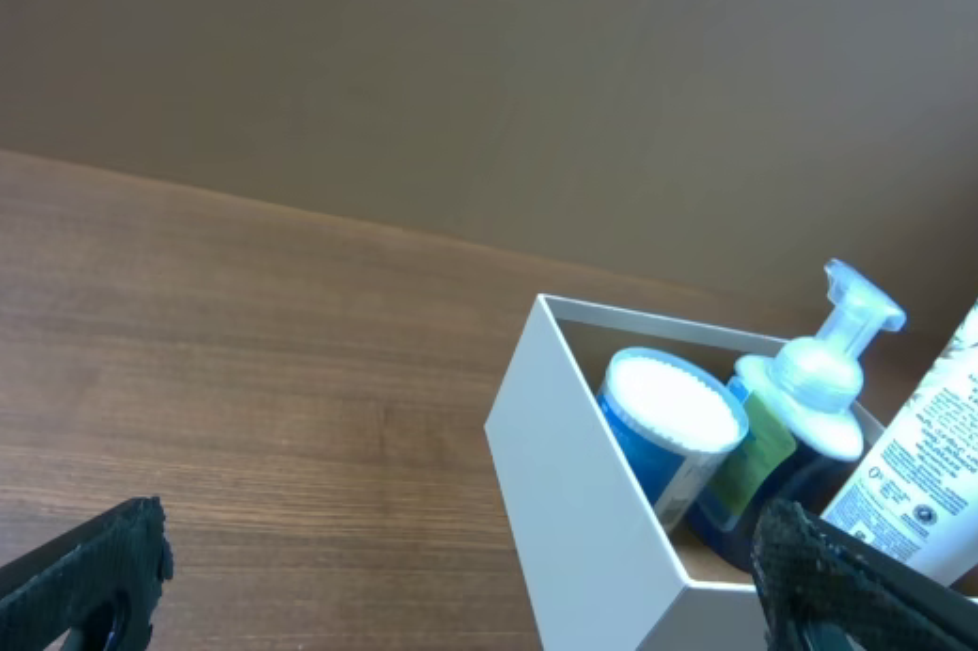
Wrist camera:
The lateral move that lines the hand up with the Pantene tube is 200 mm to the right.
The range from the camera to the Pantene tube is 243 mm.
